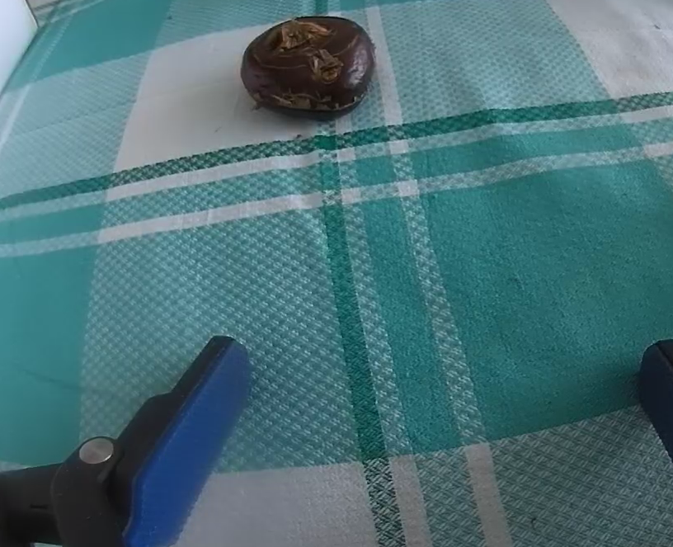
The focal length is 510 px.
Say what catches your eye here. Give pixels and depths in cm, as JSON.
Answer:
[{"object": "dark chestnut-like fruit", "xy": [308, 65], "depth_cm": 14.9}, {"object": "checked tablecloth", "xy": [529, 237], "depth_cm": 12.7}]

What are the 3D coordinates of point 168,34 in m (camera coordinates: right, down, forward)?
(-0.083, -0.106, 0.210)

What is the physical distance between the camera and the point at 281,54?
0.500ft

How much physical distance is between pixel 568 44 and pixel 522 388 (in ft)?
0.44

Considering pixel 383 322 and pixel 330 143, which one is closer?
pixel 383 322

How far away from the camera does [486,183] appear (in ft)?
0.45

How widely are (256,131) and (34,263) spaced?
9.1 centimetres

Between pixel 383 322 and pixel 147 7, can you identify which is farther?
pixel 147 7

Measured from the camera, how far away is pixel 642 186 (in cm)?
12.7

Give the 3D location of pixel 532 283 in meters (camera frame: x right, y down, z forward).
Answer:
(0.048, 0.003, 0.120)

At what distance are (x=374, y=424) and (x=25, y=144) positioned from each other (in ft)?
0.61

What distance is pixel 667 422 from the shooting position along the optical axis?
0.09 metres

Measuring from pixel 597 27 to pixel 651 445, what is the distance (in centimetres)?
16.0

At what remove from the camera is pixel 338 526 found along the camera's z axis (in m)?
0.10

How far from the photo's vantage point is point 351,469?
0.11m

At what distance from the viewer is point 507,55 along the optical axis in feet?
0.54

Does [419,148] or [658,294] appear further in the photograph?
[419,148]

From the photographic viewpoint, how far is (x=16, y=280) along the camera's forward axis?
0.497ft
